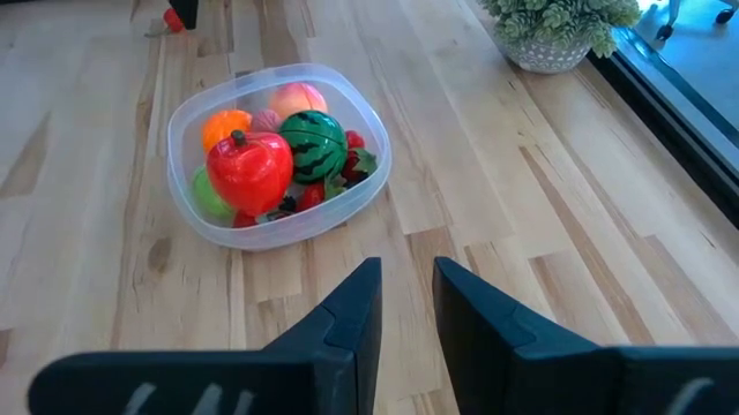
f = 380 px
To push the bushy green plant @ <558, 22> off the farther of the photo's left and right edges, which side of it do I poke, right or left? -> right
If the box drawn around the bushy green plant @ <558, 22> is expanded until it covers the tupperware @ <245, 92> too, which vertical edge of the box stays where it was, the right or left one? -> right
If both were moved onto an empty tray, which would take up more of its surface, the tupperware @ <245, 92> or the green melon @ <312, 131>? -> the tupperware
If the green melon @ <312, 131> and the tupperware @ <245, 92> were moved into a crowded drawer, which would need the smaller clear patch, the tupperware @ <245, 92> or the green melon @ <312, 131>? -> the green melon
